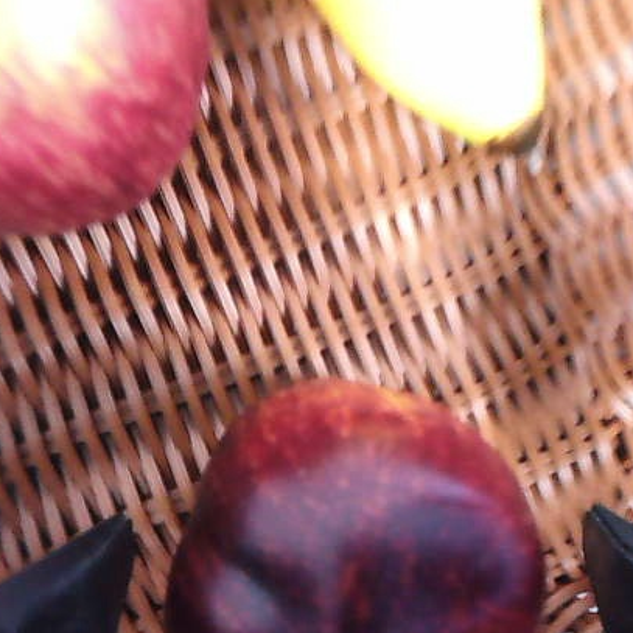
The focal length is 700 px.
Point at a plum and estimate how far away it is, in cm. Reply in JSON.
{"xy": [358, 563], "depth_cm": 9.2}
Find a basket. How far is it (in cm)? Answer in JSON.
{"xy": [397, 266], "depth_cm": 15.4}
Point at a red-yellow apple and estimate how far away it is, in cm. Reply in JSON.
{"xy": [10, 95], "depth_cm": 8.6}
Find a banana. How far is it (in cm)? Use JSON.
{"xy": [451, 50], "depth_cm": 12.2}
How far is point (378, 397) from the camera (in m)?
0.109
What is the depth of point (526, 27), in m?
0.125
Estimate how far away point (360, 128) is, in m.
0.151
